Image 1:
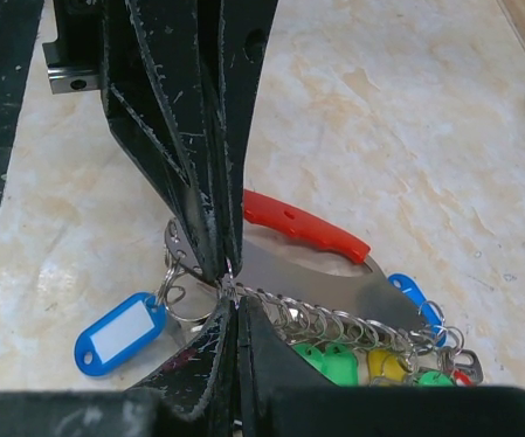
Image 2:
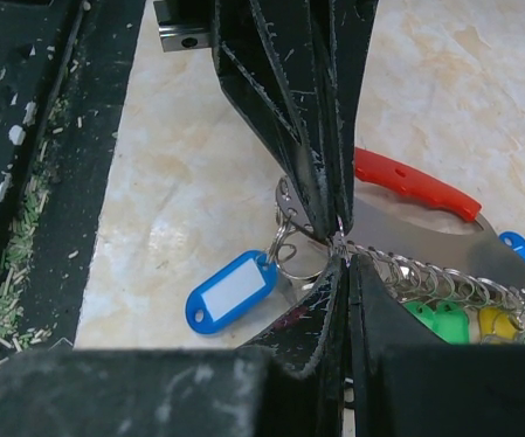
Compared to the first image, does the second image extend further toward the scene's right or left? Left
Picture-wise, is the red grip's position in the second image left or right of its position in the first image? Right
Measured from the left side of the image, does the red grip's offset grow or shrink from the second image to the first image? Shrink
